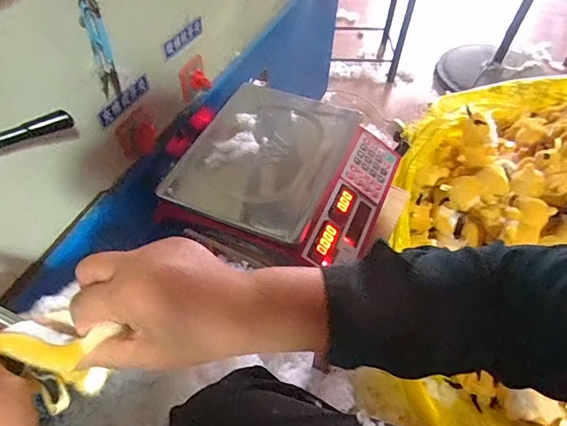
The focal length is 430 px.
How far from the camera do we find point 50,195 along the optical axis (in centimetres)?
51.9

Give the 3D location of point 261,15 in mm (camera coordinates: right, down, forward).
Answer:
(-43, -386, 837)

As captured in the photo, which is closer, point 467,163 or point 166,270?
point 166,270

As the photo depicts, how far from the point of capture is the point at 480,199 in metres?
1.054

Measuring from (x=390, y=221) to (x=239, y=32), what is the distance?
443mm

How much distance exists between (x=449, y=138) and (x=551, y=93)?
1.314 ft

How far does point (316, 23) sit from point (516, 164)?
0.688 m

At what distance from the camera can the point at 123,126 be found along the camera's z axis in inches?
23.27

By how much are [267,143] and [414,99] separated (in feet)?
3.690

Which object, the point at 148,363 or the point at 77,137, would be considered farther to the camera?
the point at 77,137

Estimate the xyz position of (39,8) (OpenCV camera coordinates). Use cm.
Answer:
(-24.4, -20.4, 42.6)

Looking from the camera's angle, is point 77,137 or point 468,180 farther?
point 468,180

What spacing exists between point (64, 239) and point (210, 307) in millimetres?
376

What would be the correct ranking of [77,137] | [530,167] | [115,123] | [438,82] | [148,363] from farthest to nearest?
[438,82]
[530,167]
[115,123]
[77,137]
[148,363]

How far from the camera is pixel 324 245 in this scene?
618 millimetres

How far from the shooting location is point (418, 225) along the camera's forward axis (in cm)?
112.9

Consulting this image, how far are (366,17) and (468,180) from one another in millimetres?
1464

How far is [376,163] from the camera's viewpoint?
72.9cm

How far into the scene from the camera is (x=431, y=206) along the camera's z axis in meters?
1.119

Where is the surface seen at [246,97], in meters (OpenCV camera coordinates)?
(-0.066, -0.205, 0.755)

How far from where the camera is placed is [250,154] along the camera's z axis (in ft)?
2.149

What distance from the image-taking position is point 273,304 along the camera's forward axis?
0.911ft

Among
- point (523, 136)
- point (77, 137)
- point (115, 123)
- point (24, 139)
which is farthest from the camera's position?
point (523, 136)
